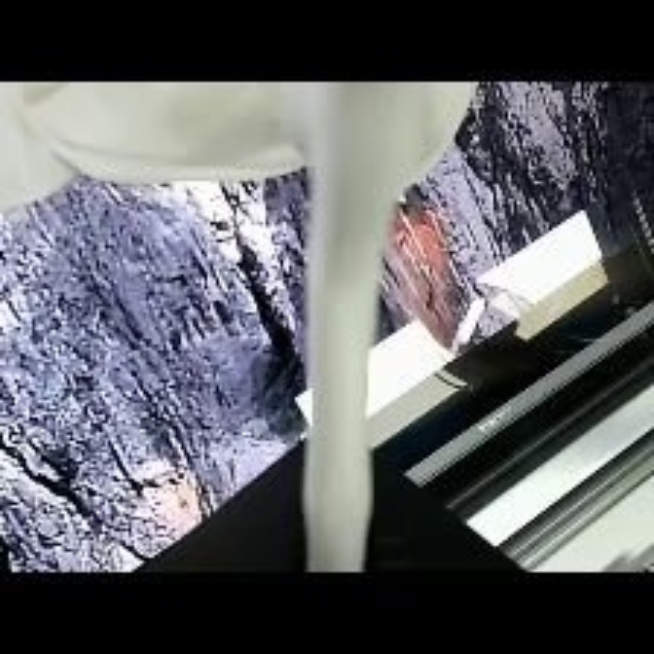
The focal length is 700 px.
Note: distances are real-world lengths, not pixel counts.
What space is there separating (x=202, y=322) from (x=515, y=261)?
196mm

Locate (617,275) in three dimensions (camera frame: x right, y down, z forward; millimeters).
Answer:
(199, -43, 455)

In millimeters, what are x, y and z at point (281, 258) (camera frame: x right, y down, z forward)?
(-15, -45, 380)

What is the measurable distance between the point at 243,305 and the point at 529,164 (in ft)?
0.65

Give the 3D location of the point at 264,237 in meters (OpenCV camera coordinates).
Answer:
(-0.024, -0.056, 0.376)

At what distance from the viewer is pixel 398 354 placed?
0.40 metres

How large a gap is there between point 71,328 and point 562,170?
12.02 inches

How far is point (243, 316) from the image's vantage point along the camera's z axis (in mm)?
375

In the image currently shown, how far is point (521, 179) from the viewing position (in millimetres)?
426

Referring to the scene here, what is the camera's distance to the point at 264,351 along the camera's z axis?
38.0 cm

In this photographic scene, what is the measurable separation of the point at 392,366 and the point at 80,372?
0.559ft

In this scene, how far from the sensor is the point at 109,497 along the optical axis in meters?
0.35

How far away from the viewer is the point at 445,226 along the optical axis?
0.41 metres

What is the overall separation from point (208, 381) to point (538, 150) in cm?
24.5

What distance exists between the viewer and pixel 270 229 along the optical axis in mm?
377

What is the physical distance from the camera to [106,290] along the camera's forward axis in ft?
1.14

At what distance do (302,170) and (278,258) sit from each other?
49 millimetres

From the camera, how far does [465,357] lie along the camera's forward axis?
0.42 metres
